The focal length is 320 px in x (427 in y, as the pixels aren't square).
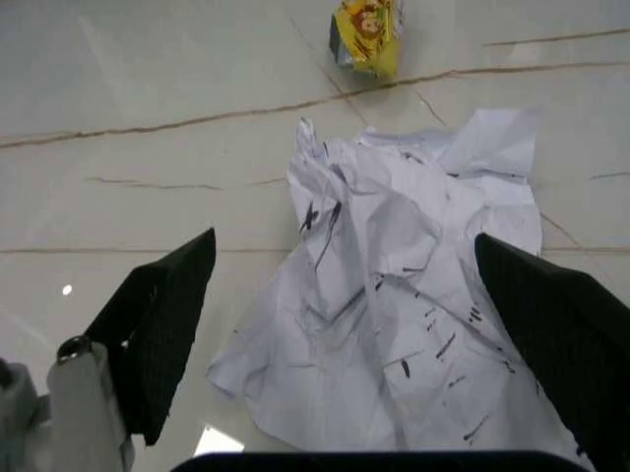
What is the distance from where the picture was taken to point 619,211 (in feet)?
0.48

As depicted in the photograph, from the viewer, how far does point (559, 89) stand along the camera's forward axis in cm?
19.8

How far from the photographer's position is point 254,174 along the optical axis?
8.18 inches

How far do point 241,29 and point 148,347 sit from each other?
1.018ft

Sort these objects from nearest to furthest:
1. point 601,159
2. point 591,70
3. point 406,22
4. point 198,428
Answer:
point 198,428 < point 601,159 < point 591,70 < point 406,22

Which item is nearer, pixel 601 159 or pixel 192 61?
pixel 601 159

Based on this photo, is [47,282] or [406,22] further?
[406,22]

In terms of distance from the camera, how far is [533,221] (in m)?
0.14

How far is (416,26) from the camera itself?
10.57 inches

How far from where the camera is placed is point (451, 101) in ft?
0.69

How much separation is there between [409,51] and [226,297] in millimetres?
200

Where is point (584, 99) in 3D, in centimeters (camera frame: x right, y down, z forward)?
(16.6, -6.2, 19.0)

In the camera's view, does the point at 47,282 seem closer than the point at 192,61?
Yes

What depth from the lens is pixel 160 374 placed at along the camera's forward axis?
8.3 cm

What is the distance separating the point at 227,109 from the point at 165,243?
103 mm

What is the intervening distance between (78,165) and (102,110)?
5.9cm

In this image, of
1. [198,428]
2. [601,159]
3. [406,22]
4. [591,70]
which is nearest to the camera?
[198,428]

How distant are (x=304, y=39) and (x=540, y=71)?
18.6 cm

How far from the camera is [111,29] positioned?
391mm

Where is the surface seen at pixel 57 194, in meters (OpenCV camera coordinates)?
(-0.187, -0.024, 0.235)

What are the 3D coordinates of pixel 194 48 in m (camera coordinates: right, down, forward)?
(-0.117, -0.144, 0.323)

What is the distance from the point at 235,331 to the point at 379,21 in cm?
18.2

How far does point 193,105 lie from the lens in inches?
10.44
